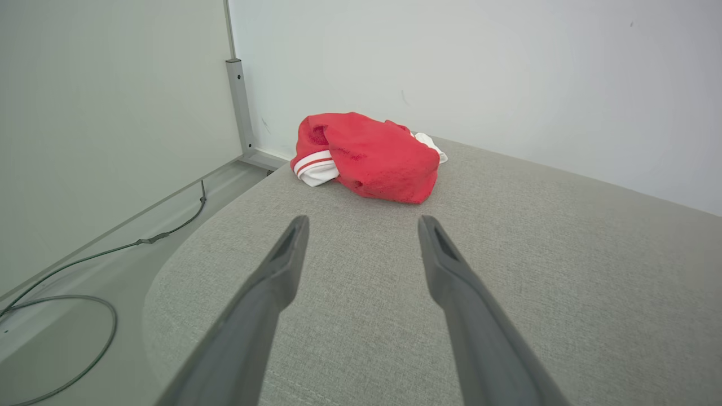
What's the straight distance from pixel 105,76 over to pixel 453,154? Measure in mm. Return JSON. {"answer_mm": 652}
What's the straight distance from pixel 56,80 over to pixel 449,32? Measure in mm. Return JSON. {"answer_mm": 722}
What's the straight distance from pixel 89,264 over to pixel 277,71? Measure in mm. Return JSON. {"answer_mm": 658}
